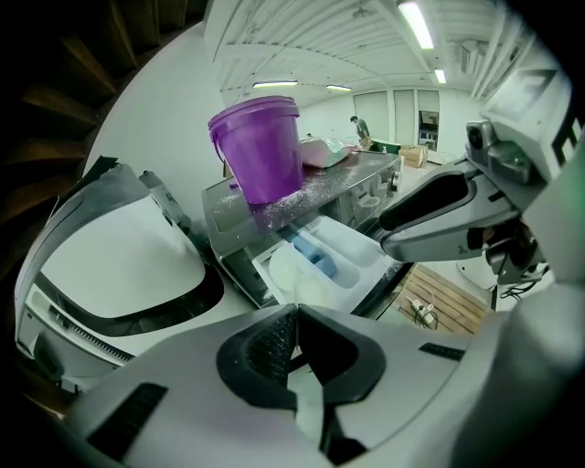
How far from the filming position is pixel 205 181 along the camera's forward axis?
4.001 feet

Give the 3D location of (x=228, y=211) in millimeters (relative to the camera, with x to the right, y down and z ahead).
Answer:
(-131, -50, 264)

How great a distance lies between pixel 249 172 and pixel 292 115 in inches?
4.73

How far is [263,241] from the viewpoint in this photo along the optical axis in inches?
7.77

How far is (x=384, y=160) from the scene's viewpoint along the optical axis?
1.123 ft

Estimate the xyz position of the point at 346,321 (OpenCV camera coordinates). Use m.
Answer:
(0.033, 0.053, 0.075)

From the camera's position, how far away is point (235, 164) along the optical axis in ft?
0.689

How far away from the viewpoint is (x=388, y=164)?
12.28 inches

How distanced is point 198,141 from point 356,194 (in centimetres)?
151.3

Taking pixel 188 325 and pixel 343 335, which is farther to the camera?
pixel 188 325

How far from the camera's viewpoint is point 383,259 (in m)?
0.170

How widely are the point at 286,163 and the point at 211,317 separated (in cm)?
44.6

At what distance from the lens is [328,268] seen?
7.62 inches

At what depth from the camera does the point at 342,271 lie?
0.607 feet

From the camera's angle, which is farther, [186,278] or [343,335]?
[186,278]

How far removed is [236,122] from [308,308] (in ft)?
0.790

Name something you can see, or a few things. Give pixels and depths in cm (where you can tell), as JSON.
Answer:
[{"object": "white scoop", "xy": [291, 273]}, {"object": "drawer", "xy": [362, 250], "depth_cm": 19.3}]

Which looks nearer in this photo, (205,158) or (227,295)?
(227,295)
